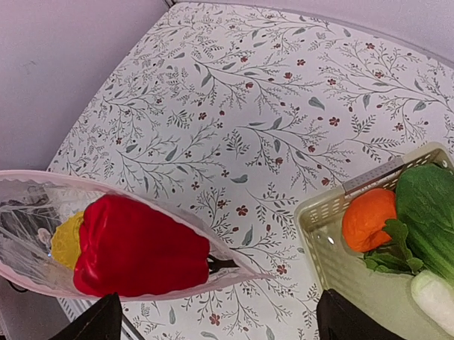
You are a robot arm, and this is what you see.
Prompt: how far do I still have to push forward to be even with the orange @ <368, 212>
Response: 136 millimeters

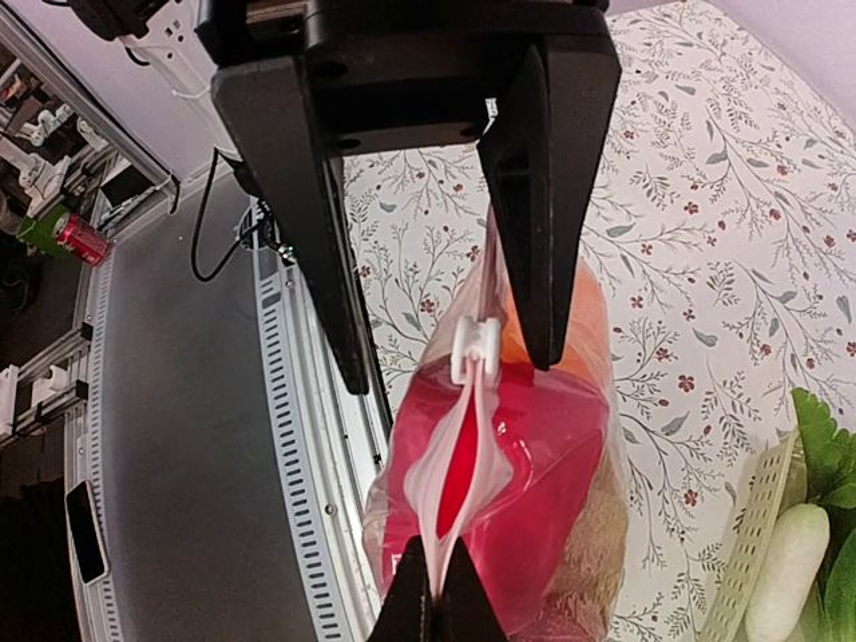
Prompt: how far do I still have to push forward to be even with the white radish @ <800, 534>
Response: 82 millimeters

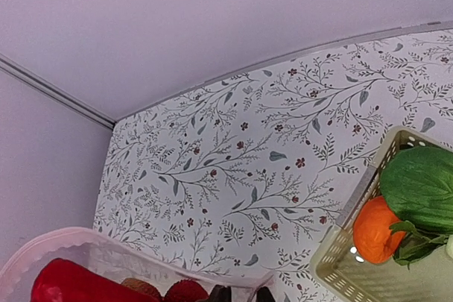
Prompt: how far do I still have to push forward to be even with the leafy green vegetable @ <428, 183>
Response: 122 millimeters

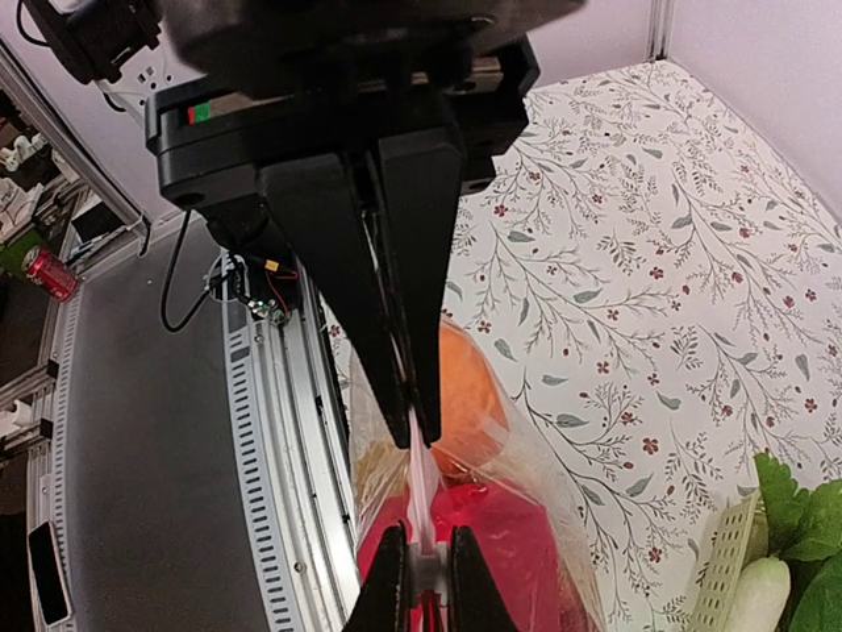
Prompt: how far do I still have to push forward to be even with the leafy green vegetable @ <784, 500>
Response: 98 millimeters

